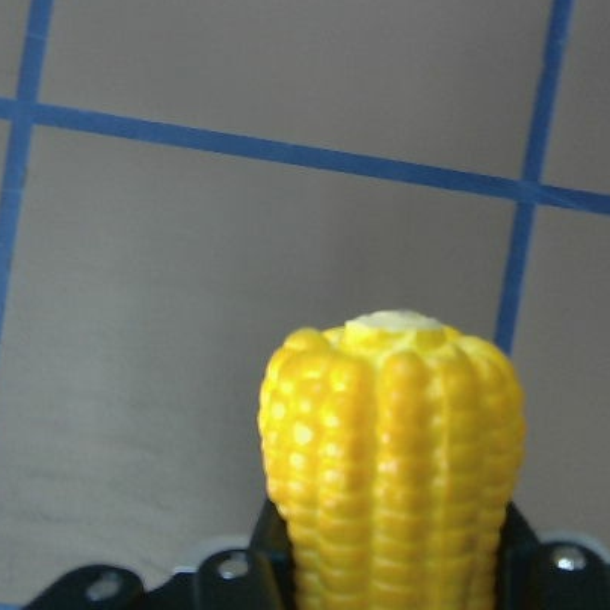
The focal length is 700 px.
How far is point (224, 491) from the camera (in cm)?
32.9
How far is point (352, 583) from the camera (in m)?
0.114
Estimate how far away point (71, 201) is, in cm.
31.9
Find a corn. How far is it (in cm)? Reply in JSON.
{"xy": [391, 422], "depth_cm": 11.1}
